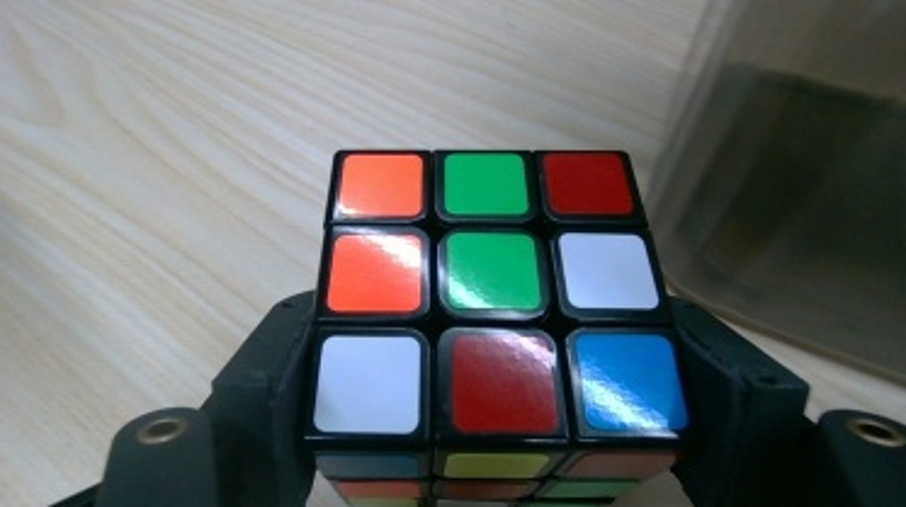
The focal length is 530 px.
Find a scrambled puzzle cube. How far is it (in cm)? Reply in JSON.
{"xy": [496, 406], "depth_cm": 6.6}
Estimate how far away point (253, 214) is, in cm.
16.9
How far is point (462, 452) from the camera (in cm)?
6.5
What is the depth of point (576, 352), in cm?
7.0
